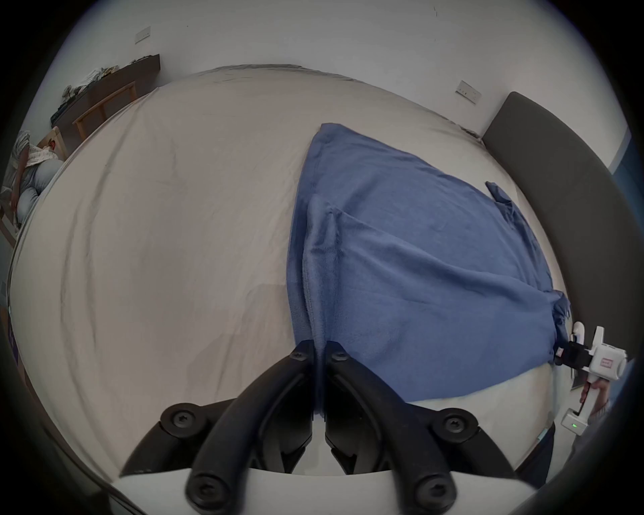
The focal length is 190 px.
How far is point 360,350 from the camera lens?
14.4 cm

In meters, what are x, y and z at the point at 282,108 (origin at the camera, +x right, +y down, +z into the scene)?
(-0.089, -0.338, 0.337)

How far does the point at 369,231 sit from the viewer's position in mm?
190

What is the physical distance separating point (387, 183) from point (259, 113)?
0.30 metres

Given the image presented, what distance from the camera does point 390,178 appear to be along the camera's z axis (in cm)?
24.7

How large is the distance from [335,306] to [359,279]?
3.5 centimetres

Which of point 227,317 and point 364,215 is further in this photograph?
point 364,215

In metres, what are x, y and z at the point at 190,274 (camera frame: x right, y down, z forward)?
(-0.118, 0.015, 0.145)

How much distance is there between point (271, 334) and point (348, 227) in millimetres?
124

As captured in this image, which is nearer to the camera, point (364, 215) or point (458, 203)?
point (364, 215)

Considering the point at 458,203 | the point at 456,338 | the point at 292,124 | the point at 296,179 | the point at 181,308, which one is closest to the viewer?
the point at 181,308

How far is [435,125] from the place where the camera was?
0.58 m

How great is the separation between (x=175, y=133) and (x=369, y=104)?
0.57m

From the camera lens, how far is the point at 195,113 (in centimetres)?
29.0

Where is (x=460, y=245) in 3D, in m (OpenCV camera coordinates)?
(0.191, -0.018, 0.220)

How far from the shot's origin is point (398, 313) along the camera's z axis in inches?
6.45

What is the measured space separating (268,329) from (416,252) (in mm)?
160

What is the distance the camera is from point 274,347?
13.3 cm

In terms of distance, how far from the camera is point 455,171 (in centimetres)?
36.4

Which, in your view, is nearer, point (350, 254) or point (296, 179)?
point (350, 254)

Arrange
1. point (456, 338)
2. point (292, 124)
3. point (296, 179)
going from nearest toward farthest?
point (456, 338)
point (296, 179)
point (292, 124)

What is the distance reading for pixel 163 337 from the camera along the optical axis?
115mm

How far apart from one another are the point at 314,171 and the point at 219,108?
337mm
